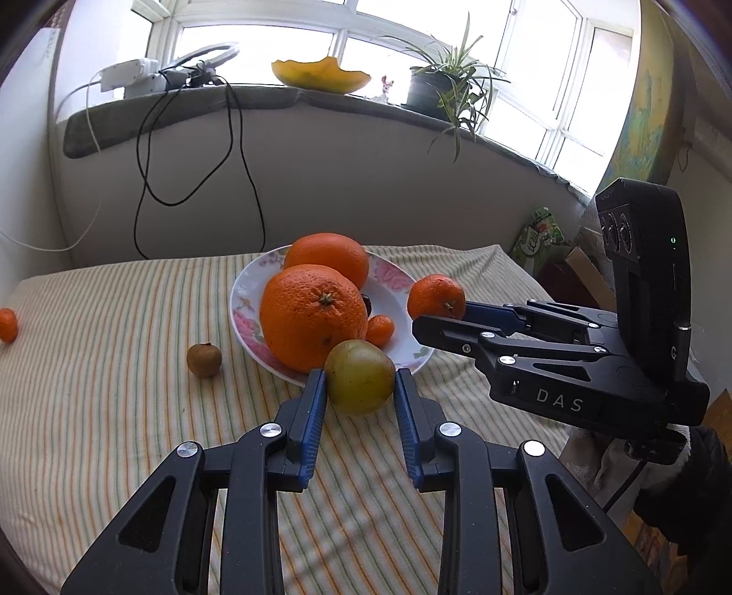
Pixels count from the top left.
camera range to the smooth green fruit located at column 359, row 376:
4.2 inches
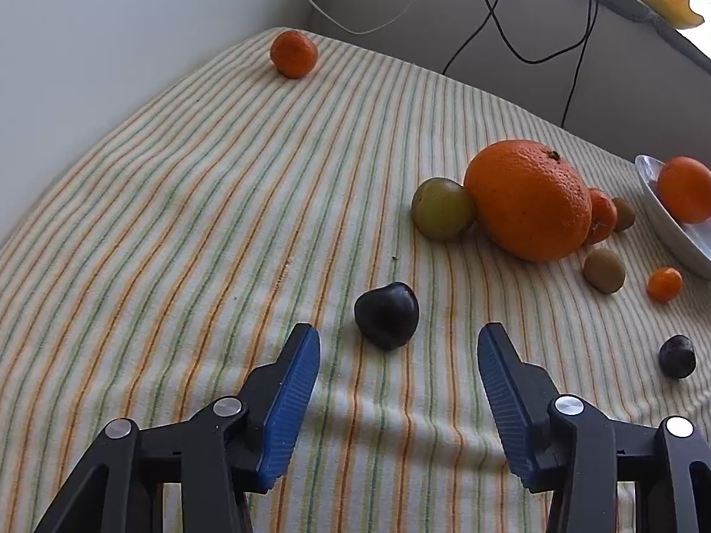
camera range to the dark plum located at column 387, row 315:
5.3 inches
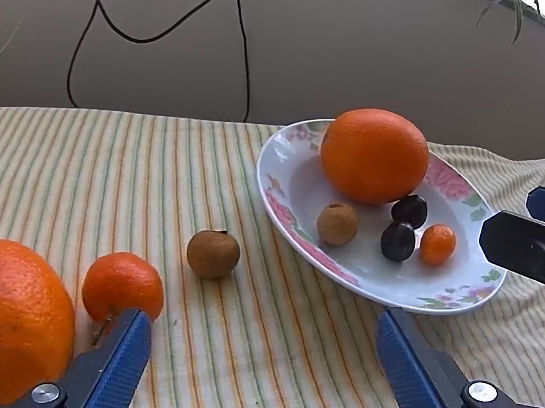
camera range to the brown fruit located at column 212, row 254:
7.6 inches
